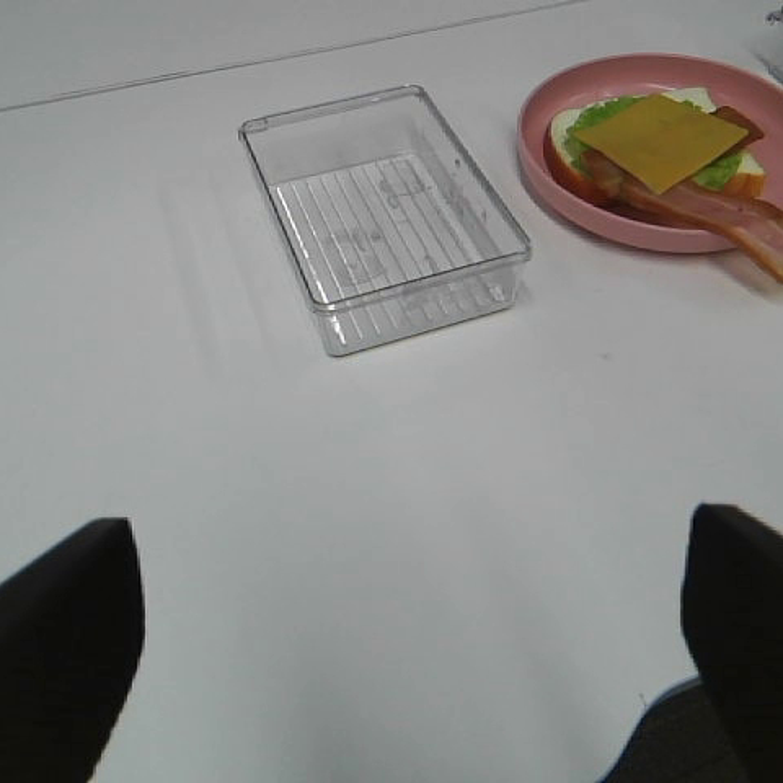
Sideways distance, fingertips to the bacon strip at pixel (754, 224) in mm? Right: 216mm.
